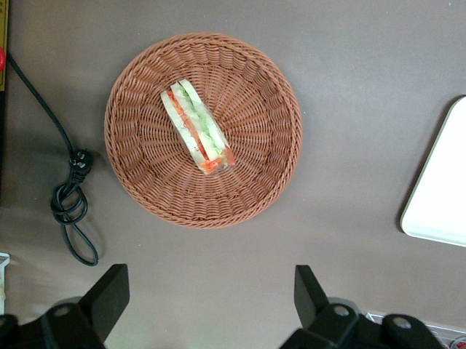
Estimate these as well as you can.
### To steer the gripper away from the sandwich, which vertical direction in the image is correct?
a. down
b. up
a

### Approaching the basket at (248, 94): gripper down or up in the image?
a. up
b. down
a

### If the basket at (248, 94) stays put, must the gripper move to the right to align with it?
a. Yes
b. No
a

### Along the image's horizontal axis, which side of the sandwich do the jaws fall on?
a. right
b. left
a

